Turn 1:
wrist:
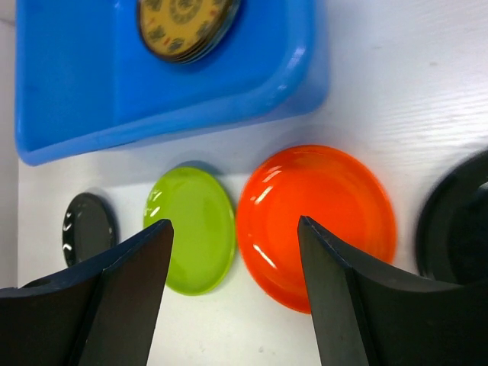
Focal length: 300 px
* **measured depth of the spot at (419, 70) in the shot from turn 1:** 23.6 centimeters
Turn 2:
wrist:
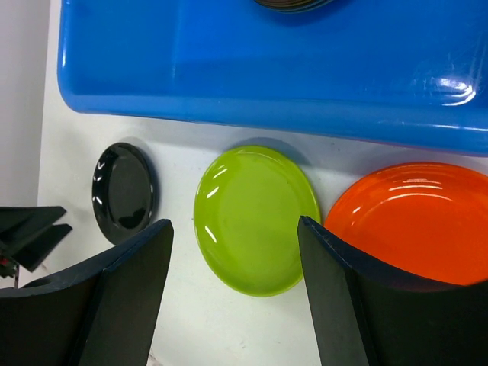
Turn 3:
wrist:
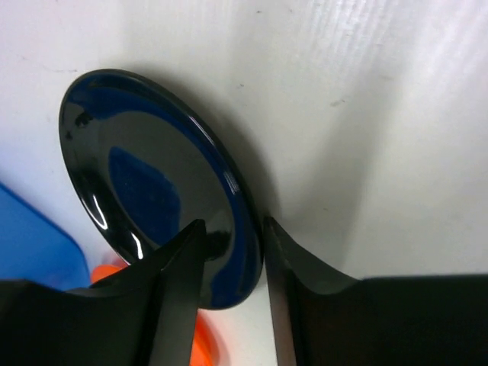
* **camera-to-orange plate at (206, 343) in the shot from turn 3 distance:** 23.8 centimeters
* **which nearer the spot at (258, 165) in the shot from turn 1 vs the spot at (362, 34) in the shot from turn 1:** the spot at (362, 34) in the shot from turn 1
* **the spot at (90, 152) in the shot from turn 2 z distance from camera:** 50.6 centimeters
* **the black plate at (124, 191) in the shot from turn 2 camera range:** 43.8 centimeters
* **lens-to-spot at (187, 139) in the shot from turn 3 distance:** 14.0 centimeters
